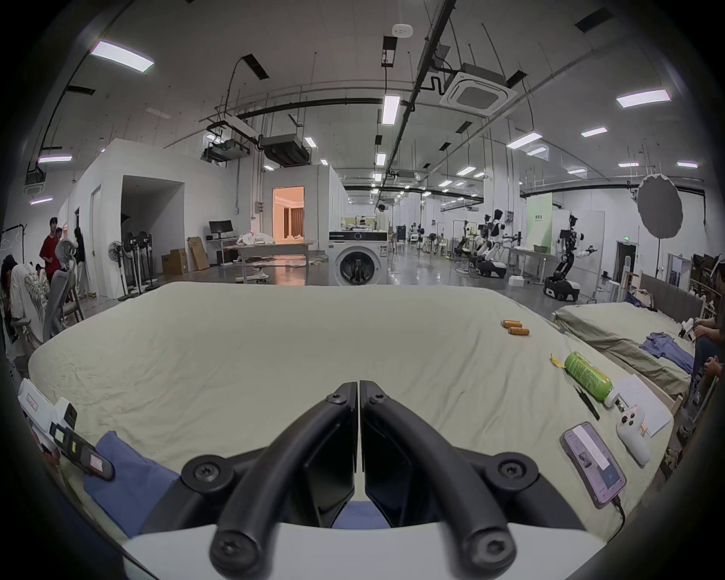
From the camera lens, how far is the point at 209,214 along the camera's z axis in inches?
190.27

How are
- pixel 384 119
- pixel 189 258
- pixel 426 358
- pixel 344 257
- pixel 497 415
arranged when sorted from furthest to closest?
pixel 189 258 > pixel 384 119 > pixel 344 257 > pixel 426 358 > pixel 497 415

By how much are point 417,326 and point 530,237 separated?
5571 millimetres

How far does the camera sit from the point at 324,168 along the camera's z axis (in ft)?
20.248

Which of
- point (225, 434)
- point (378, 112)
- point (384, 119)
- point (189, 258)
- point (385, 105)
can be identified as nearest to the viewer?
point (225, 434)

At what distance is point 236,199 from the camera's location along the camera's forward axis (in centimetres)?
565.2

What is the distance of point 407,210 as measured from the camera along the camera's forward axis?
755.0cm

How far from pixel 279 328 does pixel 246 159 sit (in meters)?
7.237

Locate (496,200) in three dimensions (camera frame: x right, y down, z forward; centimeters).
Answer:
(423.5, -285.8, 558.6)

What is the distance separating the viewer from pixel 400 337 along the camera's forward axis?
1.825 feet

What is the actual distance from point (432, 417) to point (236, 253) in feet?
21.815

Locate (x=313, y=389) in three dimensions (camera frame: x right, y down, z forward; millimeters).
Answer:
(-89, 179, 355)

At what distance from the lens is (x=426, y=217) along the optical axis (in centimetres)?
741.1

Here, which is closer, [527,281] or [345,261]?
[345,261]

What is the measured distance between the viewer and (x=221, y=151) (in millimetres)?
4315

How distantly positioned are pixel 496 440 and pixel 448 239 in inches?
310.59

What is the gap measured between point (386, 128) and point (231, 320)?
8.755m

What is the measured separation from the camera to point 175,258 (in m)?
3.938

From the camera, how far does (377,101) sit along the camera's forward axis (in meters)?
3.280

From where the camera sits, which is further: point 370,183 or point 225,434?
point 370,183

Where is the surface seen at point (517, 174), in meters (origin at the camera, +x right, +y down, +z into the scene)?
(5.093, -3.834, 5.210)

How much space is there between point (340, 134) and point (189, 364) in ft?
31.304

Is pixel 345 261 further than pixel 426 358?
Yes
